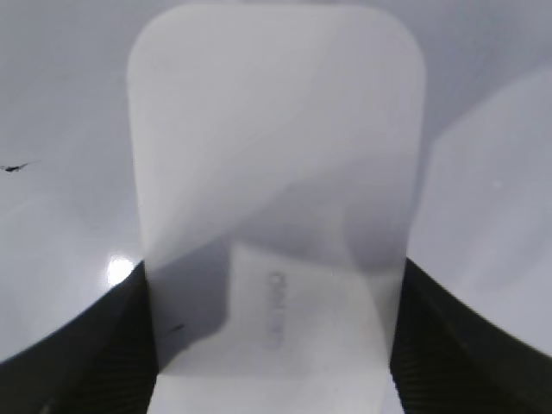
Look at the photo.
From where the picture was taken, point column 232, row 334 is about 103 mm away.
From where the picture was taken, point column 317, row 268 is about 98 mm away.
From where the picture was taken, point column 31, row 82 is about 159 mm away.
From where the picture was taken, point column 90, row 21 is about 152 mm away.
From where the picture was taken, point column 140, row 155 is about 89 mm away.
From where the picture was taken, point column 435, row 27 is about 155 mm away.
